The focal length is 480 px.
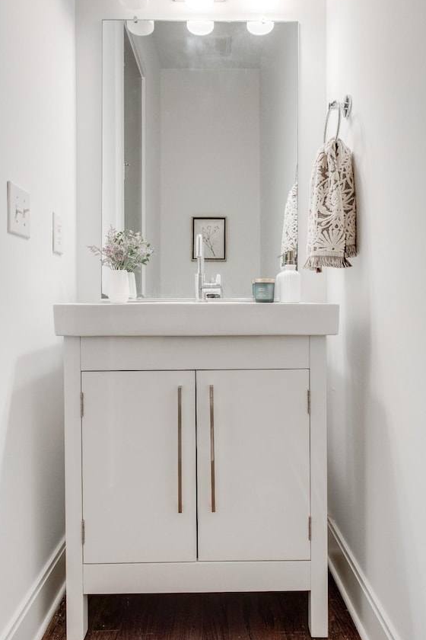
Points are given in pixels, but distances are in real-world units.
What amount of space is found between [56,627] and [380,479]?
0.94 meters

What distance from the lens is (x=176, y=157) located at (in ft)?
5.70

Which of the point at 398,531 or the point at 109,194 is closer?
the point at 398,531

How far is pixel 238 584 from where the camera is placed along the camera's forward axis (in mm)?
1241

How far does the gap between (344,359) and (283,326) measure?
0.39 m

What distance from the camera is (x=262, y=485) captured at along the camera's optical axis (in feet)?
4.04

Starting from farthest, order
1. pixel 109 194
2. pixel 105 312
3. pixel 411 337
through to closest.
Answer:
pixel 109 194, pixel 105 312, pixel 411 337

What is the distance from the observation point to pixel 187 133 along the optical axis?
1734mm

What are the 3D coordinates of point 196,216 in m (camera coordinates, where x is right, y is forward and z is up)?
(-0.06, 1.74, 0.38)

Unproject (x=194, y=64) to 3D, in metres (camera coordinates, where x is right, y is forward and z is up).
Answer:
(-0.07, 1.72, 0.92)

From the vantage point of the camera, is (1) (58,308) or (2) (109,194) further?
(2) (109,194)

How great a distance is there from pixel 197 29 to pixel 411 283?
129 cm

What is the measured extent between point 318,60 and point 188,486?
151cm

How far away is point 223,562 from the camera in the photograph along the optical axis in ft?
4.06

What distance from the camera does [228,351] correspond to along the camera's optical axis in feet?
4.05

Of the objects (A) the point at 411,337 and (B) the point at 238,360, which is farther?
(B) the point at 238,360

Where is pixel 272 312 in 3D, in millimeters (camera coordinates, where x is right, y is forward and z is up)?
(150, 1210, 19)

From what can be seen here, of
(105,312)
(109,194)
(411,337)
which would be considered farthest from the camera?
(109,194)

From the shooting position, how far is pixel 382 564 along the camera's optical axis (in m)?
1.16

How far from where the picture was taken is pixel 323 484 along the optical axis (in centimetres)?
123

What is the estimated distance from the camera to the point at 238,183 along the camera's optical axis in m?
1.74

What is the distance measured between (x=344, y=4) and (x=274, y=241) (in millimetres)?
777

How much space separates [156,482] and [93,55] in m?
1.47
